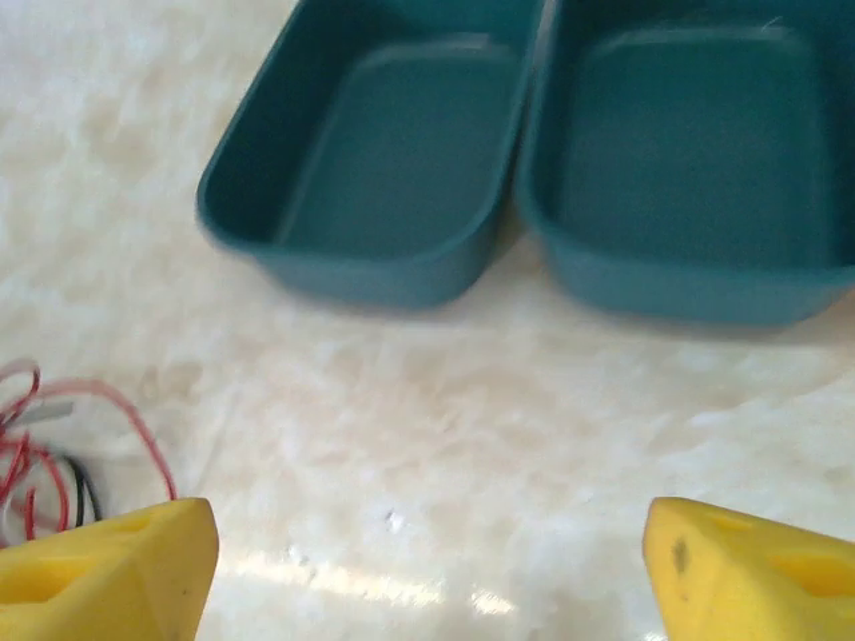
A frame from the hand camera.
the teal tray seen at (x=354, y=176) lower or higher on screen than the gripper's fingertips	Higher
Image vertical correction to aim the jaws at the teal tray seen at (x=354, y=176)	Up
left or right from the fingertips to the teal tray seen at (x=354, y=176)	Left
